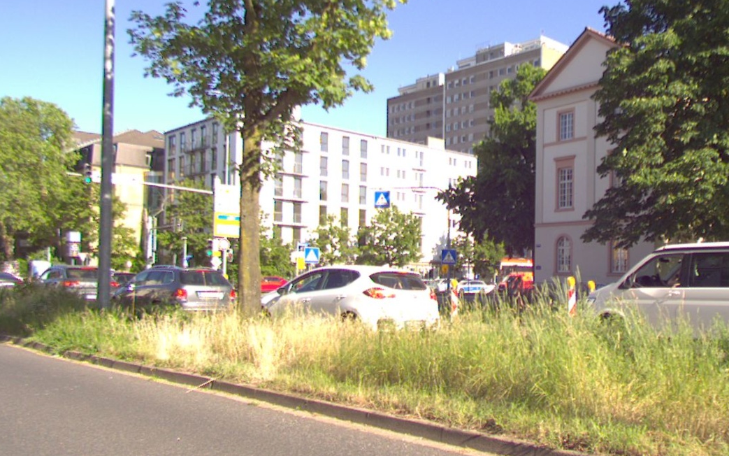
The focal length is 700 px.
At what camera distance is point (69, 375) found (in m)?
10.8

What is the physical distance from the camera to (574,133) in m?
40.4

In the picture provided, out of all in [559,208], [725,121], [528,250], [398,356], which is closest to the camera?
[398,356]

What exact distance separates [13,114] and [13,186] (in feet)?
27.6

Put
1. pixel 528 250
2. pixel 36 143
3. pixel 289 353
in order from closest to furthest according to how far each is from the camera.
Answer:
pixel 289 353, pixel 528 250, pixel 36 143

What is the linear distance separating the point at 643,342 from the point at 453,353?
1.86 metres

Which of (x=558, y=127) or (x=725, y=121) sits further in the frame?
(x=558, y=127)

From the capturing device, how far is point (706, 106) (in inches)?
893

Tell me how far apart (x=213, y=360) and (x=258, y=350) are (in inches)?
37.4

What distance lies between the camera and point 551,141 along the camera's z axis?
4207cm

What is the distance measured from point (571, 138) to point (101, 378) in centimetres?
3475

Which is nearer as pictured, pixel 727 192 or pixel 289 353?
pixel 289 353

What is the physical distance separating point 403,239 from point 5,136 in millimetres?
45077

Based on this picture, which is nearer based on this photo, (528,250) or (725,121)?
(725,121)

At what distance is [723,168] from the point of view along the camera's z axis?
68.0ft

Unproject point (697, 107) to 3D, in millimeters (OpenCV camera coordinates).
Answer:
(11318, -4036, 22518)

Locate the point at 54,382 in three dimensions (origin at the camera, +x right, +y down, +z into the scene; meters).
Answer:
(-4.09, 2.03, 10.07)

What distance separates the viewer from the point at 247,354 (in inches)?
375

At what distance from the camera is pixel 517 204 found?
4497 centimetres

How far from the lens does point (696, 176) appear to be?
21.4m

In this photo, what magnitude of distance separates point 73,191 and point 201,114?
7251cm

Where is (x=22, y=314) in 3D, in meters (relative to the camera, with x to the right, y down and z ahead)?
(-7.19, 1.83, 16.19)

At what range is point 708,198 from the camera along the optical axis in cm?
2032
